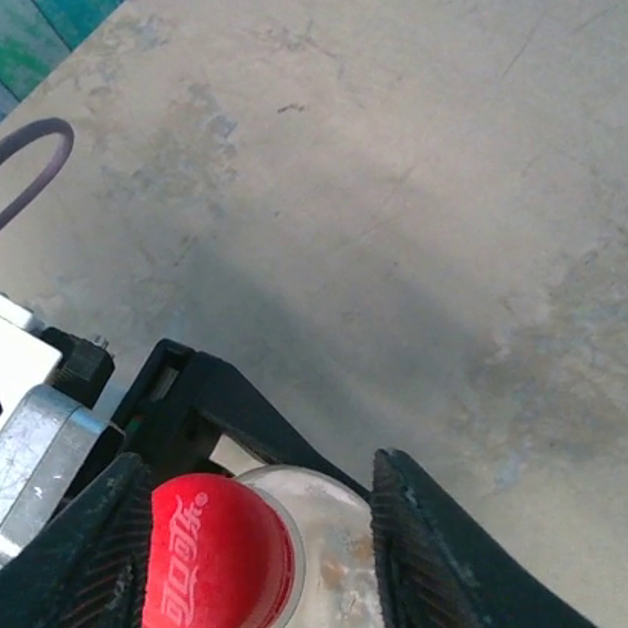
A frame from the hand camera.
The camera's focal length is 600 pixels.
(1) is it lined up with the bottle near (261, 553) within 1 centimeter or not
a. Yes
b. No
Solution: b
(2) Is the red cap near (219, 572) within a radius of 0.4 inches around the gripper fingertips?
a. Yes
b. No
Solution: b
